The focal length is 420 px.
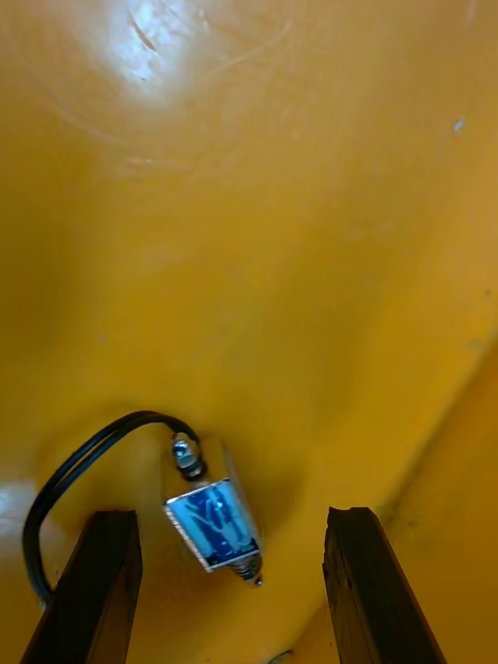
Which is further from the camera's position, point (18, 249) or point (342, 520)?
point (342, 520)

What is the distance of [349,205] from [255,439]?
6.0 cm

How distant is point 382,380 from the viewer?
114 mm

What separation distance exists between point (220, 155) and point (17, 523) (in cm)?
8.8

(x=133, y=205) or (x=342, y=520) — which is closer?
(x=133, y=205)

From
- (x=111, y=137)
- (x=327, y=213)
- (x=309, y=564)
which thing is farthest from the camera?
(x=309, y=564)

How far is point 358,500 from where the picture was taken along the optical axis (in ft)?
0.444

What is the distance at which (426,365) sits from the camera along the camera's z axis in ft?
0.390

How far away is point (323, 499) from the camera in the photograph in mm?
128

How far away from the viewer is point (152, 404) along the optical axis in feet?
0.295

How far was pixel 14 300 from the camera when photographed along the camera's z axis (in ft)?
0.230

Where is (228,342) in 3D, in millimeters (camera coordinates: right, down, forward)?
(-5, 2, 90)

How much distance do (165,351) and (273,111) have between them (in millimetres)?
49

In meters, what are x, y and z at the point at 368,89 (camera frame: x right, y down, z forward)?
(0.022, -0.045, 0.078)

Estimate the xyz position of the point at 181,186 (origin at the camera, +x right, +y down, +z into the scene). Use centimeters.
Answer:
(-1.2, -2.5, 7.2)

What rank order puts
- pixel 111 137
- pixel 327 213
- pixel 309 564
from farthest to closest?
1. pixel 309 564
2. pixel 327 213
3. pixel 111 137

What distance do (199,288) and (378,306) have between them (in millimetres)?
46

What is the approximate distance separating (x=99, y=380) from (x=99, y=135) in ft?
0.147

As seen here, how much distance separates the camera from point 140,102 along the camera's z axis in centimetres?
6.4

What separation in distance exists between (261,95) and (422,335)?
0.073 meters

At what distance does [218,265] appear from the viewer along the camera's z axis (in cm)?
8.2

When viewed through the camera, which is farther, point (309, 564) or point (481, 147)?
point (309, 564)

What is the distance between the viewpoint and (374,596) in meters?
0.079
